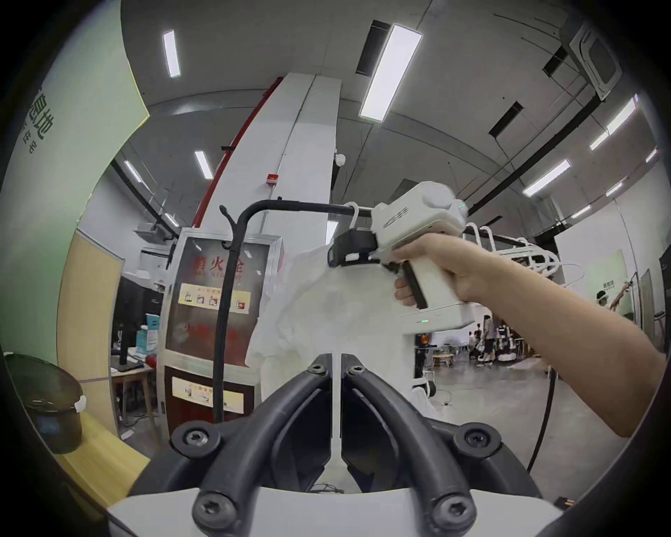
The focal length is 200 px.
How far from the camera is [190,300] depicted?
920 mm

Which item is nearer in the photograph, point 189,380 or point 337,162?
point 189,380

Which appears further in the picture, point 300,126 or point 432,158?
point 432,158

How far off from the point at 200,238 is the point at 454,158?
15.052 feet

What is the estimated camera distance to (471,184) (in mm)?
3761

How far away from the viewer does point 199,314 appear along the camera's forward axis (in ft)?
2.988

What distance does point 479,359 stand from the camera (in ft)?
15.846

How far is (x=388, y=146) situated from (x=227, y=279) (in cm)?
396.7

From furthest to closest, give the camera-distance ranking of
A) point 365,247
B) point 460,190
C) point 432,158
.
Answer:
point 460,190 → point 432,158 → point 365,247

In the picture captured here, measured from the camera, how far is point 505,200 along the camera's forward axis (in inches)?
153.11

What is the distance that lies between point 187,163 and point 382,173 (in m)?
4.717

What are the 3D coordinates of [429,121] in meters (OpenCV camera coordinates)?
(1.859, -2.936, 2.956)

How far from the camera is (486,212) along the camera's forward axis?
14.502ft

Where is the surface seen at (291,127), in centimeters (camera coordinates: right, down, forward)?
(-48.6, -155.4, 179.1)

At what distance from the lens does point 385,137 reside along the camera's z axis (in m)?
3.105

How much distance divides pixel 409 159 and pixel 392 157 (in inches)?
14.21

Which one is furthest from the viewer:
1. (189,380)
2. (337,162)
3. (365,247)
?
(337,162)

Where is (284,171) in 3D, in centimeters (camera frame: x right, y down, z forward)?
(-45.0, -85.1, 156.4)

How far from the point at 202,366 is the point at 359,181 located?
4.275 meters

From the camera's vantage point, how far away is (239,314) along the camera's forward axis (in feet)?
3.164

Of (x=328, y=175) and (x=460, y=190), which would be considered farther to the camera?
(x=460, y=190)

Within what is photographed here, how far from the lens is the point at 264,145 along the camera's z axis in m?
1.638

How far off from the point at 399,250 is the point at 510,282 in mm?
139
